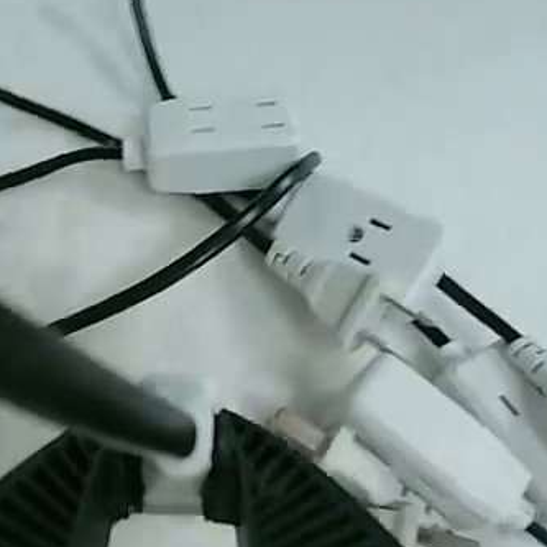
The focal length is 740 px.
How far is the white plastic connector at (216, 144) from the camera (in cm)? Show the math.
Actual size ≈ 5.8 cm
Edge pixels: (123, 146), (299, 143)
Size in the image = sqrt((299 - 123)^2 + (146 - 143)^2) = 176 px
Depth = focal length * actual size / size in the image = 740 * 5.8 / 176 = 24.4 cm
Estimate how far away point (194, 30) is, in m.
0.298
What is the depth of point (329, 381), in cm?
22.5
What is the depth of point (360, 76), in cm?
29.2
